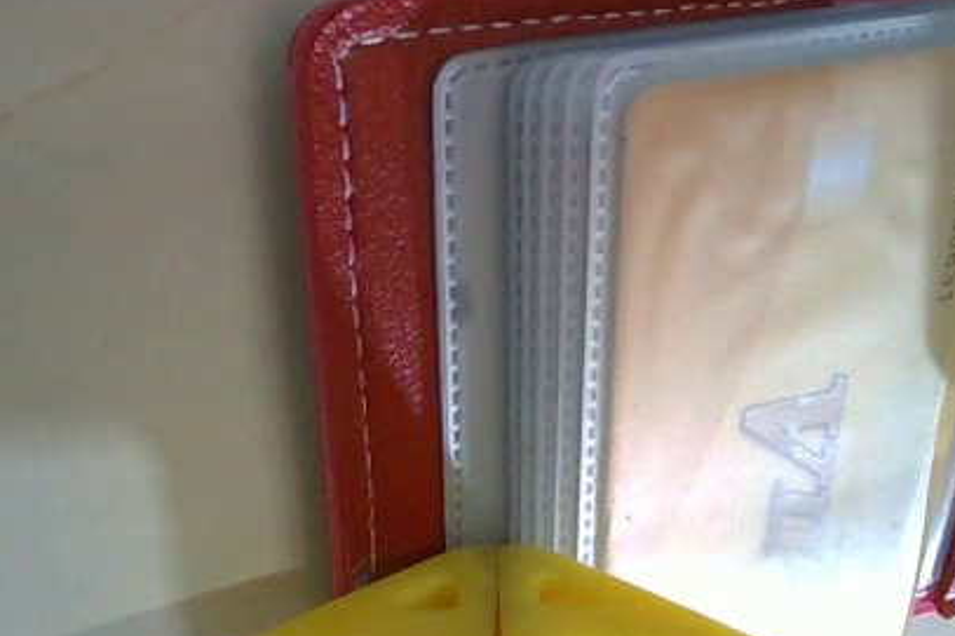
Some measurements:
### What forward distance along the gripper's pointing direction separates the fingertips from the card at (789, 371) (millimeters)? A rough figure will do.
12 millimetres

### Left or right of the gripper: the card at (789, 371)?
Right

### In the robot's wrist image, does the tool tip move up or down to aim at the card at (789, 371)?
Up

